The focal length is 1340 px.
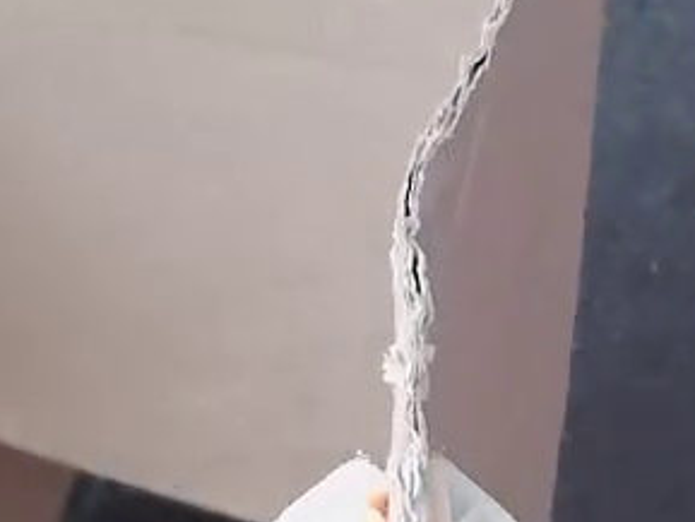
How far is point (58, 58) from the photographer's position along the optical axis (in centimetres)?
19.5

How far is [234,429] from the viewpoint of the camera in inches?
8.28

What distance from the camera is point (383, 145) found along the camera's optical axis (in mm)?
184

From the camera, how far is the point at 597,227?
297mm

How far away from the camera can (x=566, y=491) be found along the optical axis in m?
0.28

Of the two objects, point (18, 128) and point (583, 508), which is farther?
point (583, 508)

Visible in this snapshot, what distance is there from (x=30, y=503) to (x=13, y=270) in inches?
4.64

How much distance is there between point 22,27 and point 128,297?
4.6cm

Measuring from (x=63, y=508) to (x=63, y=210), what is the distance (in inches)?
4.07

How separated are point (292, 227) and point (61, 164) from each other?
39 mm

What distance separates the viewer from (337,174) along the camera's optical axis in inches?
7.38

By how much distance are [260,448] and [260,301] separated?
2.6 centimetres

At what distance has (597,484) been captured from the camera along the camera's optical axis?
28.4cm

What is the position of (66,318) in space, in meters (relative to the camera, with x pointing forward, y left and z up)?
(0.214, 0.046, -0.009)

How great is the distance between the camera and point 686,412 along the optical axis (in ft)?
0.93

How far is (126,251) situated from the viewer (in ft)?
0.67

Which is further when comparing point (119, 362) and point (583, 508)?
point (583, 508)

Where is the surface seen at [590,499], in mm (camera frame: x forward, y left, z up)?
(283, -53, -52)

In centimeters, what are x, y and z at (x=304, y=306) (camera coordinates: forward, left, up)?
(19.8, 0.6, -0.7)

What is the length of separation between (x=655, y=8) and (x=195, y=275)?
0.508 ft
